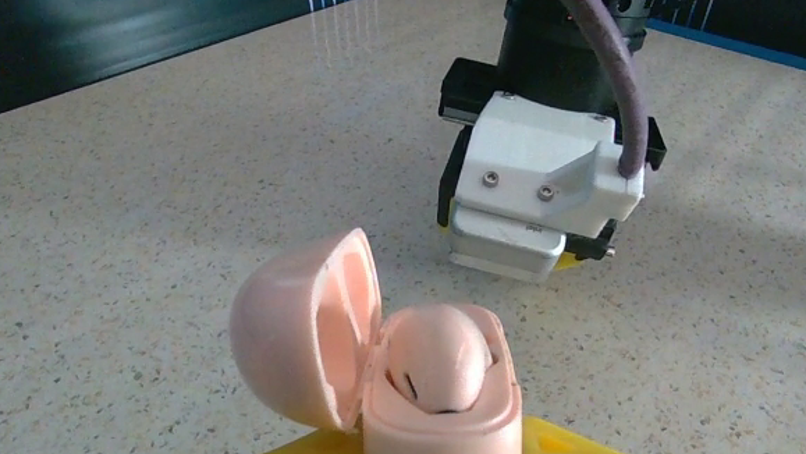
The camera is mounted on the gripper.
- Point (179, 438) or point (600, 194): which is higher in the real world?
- Point (600, 194) is higher.
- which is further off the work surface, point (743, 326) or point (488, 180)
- It's point (488, 180).
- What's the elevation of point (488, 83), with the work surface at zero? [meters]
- It's 0.121 meters up.
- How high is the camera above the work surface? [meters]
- The camera is at 0.231 meters.
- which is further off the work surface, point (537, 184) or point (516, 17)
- It's point (516, 17).
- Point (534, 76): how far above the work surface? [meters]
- Its height is 0.134 meters.
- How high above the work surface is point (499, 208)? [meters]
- It's 0.114 meters up.
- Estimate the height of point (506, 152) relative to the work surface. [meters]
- Its height is 0.123 meters.
